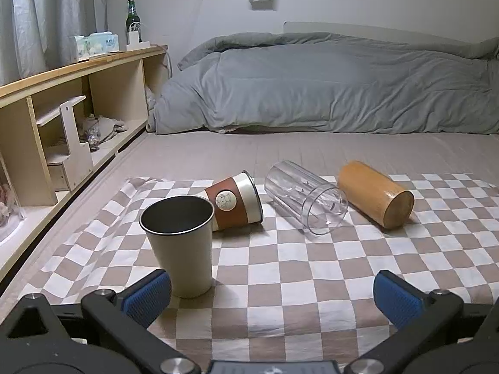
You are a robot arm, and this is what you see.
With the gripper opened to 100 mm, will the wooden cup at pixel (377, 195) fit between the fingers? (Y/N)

Y.

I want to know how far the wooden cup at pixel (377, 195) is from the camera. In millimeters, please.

469 mm.

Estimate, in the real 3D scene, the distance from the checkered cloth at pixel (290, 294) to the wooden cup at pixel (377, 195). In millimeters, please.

206 mm.

